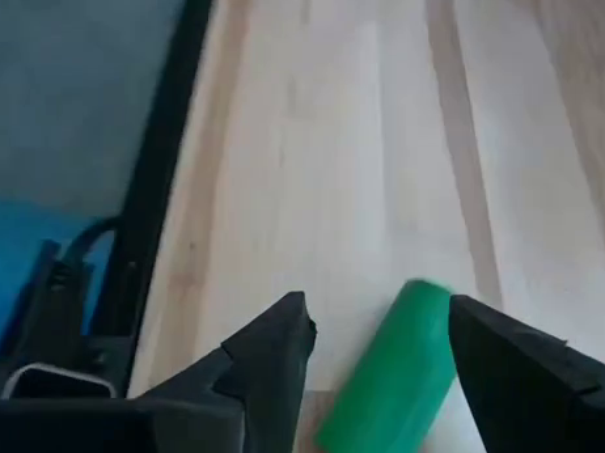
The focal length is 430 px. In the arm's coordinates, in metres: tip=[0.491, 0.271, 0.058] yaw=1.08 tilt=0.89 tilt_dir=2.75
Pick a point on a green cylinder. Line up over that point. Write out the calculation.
Green cylinder: at (393, 373)
Going straight down, the gripper lands at: (383, 341)
Offset right in the image ~ 0.002 m
Offset up in the image ~ -0.010 m
Image right, in the arm's axes = (cos(yaw), sin(yaw)) = (cos(1.08), sin(1.08)) = (0.471, 0.882)
Image up, in the arm's axes = (-sin(yaw), cos(yaw)) = (-0.882, 0.471)
Move = offset right * image right + offset up * image up = 0.002 * (0.471, 0.882) + (-0.010) * (-0.882, 0.471) = (0.010, -0.003) m
Target = tip + move = (0.491, 0.271) + (0.010, -0.003) = (0.501, 0.268) m
Distance to move = sqrt(0.010**2 + (-0.003)**2) = 0.010 m
Lined up before moving (within 0.02 m)? 0.010 < 0.02, so yes
